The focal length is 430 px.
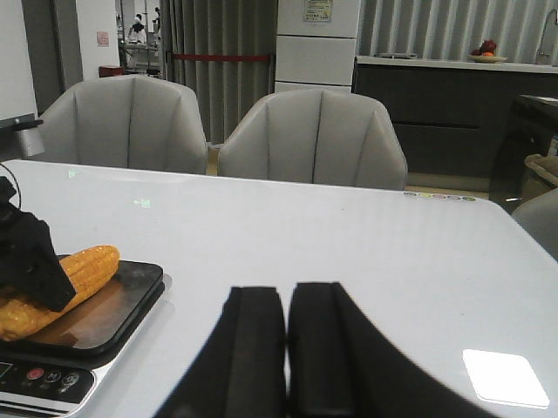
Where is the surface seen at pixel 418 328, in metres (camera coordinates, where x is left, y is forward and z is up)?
(-0.146, 0.446, -0.134)

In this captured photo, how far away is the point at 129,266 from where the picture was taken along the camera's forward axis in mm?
461

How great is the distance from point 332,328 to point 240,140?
1.039 metres

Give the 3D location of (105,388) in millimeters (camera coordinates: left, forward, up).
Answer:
(137, 348, -153)

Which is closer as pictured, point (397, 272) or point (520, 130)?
point (397, 272)

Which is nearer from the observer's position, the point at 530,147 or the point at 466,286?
the point at 466,286

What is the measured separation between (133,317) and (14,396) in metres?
0.103

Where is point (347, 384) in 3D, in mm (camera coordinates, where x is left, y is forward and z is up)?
(-14, 87, -37)

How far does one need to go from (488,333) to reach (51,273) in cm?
41.7

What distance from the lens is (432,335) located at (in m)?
0.436

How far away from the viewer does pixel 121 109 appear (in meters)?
1.218

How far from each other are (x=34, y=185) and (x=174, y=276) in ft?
1.488

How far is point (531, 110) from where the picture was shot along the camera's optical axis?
1.877 m

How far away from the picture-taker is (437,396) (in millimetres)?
76

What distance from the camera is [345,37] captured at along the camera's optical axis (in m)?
3.061

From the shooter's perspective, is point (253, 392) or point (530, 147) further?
point (530, 147)

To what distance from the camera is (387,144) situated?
1049 millimetres

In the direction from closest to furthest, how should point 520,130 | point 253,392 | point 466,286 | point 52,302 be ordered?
1. point 253,392
2. point 52,302
3. point 466,286
4. point 520,130

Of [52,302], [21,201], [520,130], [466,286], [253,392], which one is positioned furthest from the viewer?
[520,130]

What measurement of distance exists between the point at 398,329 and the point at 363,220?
0.939 feet

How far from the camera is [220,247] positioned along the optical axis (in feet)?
1.960

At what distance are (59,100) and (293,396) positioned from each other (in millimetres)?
1278

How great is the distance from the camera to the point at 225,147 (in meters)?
1.110
